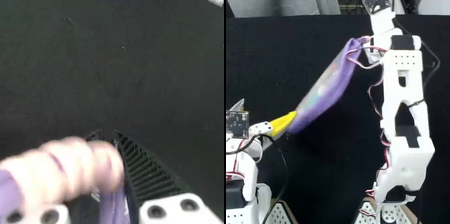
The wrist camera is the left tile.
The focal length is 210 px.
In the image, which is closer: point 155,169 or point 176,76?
point 155,169

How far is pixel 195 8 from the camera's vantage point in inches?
9.93

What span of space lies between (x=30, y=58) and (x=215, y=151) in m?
0.234

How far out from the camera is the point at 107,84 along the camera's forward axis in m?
0.237

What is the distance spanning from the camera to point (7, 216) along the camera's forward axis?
7.5 cm

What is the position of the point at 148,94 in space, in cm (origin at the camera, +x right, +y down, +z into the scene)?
(4.2, -2.0, 24.1)

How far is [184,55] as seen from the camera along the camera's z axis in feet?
0.814

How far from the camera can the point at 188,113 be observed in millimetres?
244

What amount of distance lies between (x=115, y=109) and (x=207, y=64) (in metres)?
0.125

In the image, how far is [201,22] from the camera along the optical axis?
25.2 centimetres

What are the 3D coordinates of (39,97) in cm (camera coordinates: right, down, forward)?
(-7.6, -1.6, 23.0)

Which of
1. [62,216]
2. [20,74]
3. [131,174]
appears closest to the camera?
[62,216]

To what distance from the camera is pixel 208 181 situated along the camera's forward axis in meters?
0.241

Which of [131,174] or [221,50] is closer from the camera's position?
[131,174]

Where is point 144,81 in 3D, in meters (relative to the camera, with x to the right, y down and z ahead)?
(0.038, -0.035, 0.241)

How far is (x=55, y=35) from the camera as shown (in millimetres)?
236

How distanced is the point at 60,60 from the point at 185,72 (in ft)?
0.475

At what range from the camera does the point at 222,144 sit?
24.6 centimetres

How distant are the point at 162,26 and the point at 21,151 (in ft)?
0.687

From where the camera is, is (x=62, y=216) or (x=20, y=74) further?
(x=20, y=74)

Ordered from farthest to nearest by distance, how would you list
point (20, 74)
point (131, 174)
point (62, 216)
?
point (20, 74) > point (131, 174) > point (62, 216)

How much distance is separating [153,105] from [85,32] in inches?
4.41
